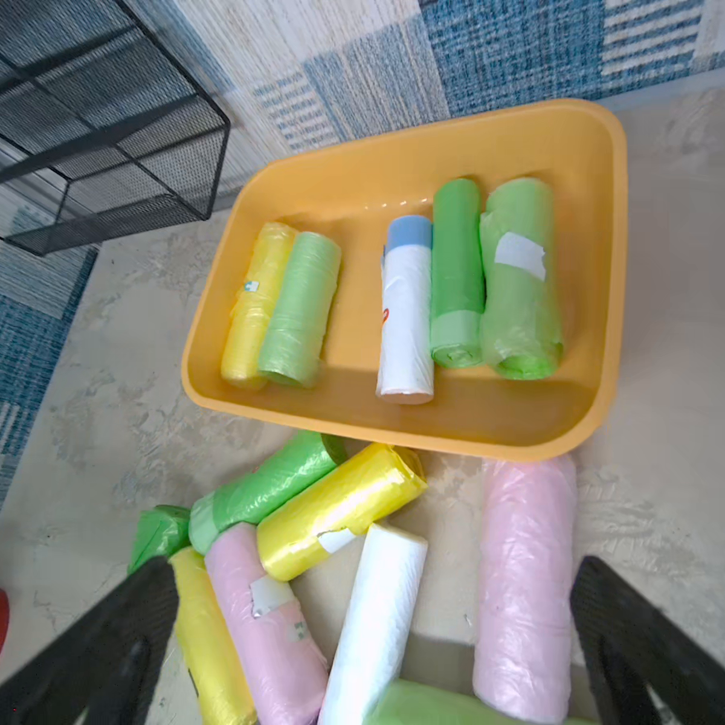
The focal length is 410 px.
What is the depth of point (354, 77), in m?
0.41
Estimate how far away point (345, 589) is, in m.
0.33
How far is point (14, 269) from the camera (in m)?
0.63
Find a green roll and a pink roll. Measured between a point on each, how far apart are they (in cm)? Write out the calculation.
Green roll: at (522, 345), depth ≈ 26.4 cm
Pink roll: at (281, 658), depth ≈ 28.2 cm
Difference across the image ≈ 25.8 cm
Depth difference = 28.2 − 26.4 = 1.8 cm
Straight-line distance = √(difference across the image² + depth difference²) = √(25.8² + 1.8²) = 25.9 cm
